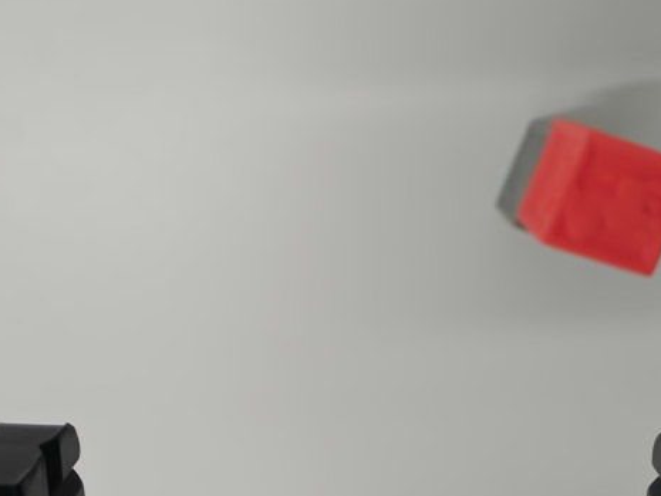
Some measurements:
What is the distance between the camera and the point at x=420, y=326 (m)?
Maybe 0.448 m.
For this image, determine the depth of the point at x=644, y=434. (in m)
I'd say 0.459 m.
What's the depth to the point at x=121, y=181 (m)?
Around 0.434 m.
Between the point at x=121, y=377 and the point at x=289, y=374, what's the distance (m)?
My estimate is 0.106 m.
